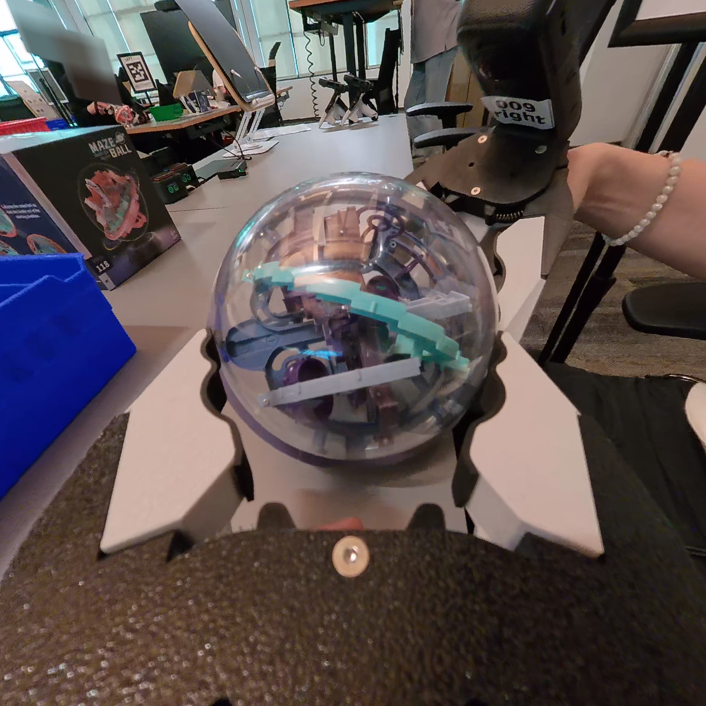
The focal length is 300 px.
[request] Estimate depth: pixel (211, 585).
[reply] 0.05 meters.
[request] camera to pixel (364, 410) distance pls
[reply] 0.12 meters.
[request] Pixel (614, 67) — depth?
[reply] 2.58 meters.
